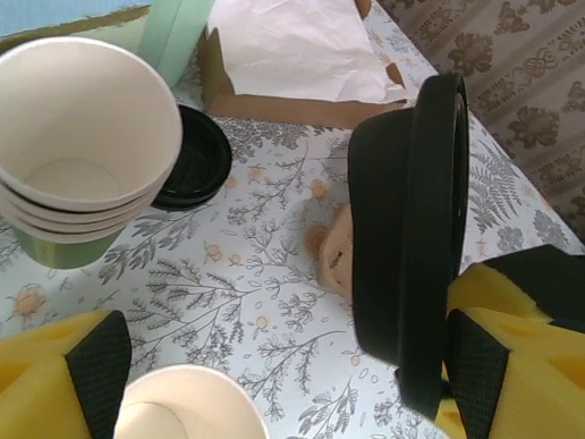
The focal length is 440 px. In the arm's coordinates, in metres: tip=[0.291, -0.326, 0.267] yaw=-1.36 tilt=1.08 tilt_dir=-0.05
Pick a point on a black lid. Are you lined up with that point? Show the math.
Black lid: at (202, 167)
Going straight down, the gripper lands at: (145, 396)
Error right in the picture: about 0.031 m
Error up in the picture: about 0.173 m
Picture right, in the arm's axes = (cos(yaw), sin(yaw)) = (cos(-1.36), sin(-1.36)) = (0.209, -0.978)
Picture up, in the arm's axes = (-sin(yaw), cos(yaw)) = (0.978, 0.209)
Move = error right * picture right + error up * picture up = 0.031 * (0.209, -0.978) + 0.173 * (0.978, 0.209) = (0.176, 0.006) m
New position = tip + move = (0.291, -0.326) + (0.176, 0.006) = (0.467, -0.320) m
Distance to move = sqrt(0.176^2 + 0.006^2) = 0.176 m
Lined up (within 0.02 m)? 0.176 >= 0.02, so no
